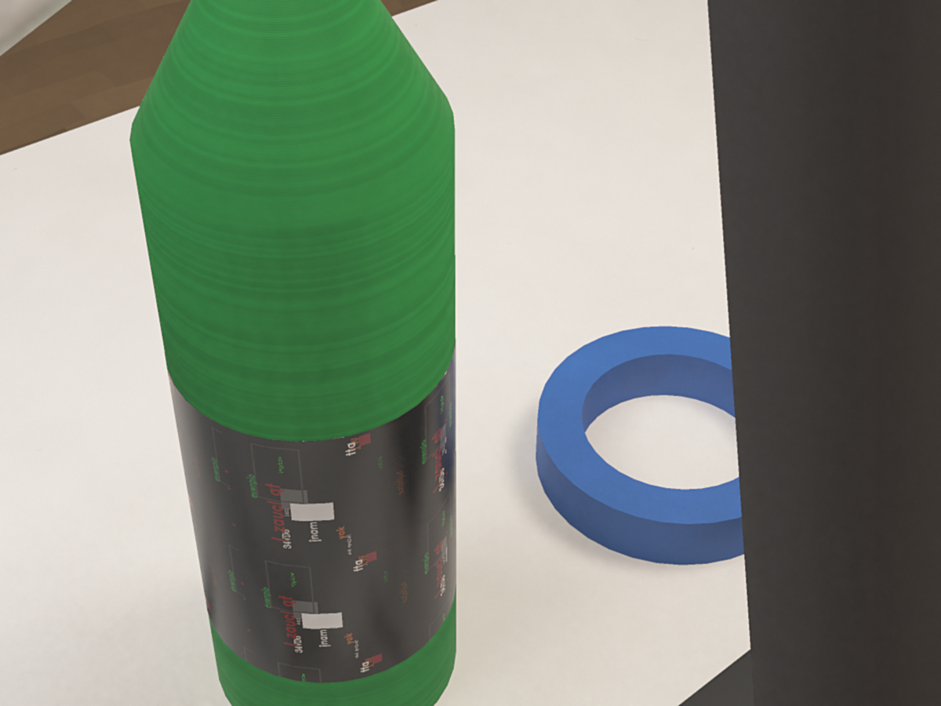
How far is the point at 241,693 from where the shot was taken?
1.874 feet

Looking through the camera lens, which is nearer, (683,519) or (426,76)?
(426,76)

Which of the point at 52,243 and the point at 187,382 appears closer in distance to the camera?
the point at 187,382

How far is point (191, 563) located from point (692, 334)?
0.749ft

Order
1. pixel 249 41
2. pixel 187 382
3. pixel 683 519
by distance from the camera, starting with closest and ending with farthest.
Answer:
pixel 249 41, pixel 187 382, pixel 683 519

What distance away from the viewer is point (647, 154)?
832 millimetres

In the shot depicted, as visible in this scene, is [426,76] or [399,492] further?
[399,492]

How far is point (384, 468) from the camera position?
0.49m

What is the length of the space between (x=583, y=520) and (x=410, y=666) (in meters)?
0.11

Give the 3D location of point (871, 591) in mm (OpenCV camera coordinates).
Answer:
(62, 37, 255)

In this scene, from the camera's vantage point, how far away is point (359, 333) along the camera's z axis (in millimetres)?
446

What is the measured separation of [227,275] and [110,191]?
398mm

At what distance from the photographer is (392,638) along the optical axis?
0.54 m

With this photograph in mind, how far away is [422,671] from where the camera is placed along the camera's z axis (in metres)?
0.57

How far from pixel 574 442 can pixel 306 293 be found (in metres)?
0.24

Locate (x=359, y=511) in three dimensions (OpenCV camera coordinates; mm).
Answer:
(-33, 47, 493)

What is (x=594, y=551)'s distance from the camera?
25.25 inches

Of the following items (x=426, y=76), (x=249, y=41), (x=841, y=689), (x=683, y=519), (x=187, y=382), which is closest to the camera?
(x=841, y=689)

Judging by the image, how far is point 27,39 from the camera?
8.248 feet

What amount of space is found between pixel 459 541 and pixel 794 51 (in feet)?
1.51

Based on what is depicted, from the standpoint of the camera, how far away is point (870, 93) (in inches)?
7.90

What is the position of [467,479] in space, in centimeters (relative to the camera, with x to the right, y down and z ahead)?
(-0.1, 5.1, 66.9)

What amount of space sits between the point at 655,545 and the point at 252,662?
0.17m
